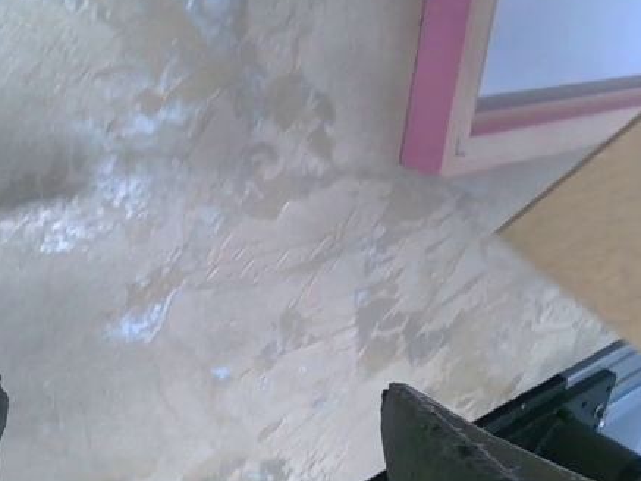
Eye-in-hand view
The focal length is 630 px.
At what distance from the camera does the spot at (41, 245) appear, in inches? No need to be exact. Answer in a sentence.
The depth of the spot at (41, 245) is 7 in.

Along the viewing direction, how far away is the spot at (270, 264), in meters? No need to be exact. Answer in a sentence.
The spot at (270, 264) has a depth from the camera of 0.24 m.

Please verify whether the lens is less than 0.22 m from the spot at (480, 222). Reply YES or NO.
NO

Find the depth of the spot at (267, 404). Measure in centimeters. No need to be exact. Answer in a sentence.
The distance between the lens and the spot at (267, 404) is 27 cm.

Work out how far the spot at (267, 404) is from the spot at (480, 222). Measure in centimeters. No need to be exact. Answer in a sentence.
The spot at (267, 404) and the spot at (480, 222) are 14 cm apart.

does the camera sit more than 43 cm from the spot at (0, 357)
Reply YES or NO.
NO

